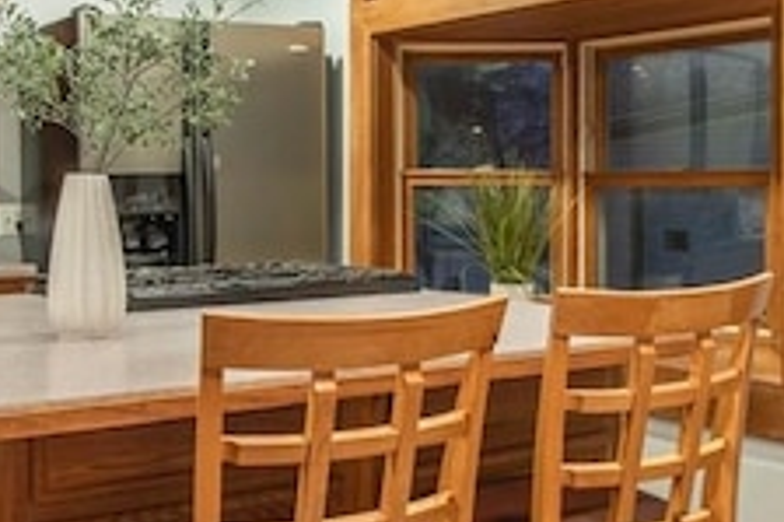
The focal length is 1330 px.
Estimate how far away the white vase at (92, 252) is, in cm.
244.9
